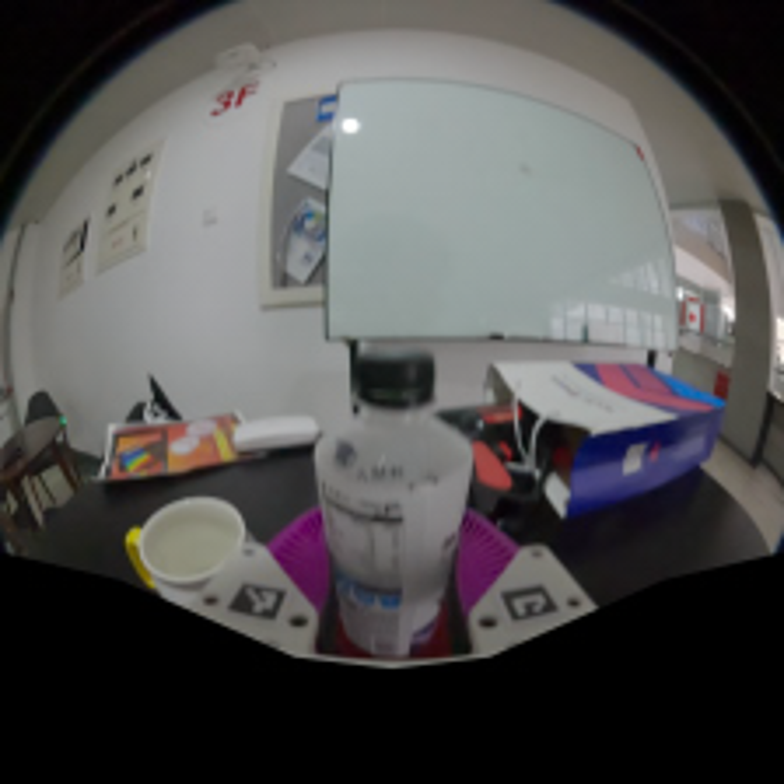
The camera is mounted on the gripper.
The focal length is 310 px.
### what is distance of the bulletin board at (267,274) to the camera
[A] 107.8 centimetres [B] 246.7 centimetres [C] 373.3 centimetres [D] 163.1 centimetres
[A]

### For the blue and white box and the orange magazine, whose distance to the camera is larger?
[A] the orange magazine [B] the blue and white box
[A]

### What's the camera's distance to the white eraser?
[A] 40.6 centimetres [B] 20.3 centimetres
[A]

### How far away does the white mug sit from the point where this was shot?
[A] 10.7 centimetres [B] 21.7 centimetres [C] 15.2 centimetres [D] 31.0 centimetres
[C]

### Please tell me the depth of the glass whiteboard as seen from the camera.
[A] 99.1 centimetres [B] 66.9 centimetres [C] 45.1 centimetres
[B]

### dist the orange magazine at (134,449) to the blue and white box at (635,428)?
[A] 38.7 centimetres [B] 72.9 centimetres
[B]

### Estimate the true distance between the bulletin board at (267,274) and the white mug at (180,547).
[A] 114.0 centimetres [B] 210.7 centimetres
[A]

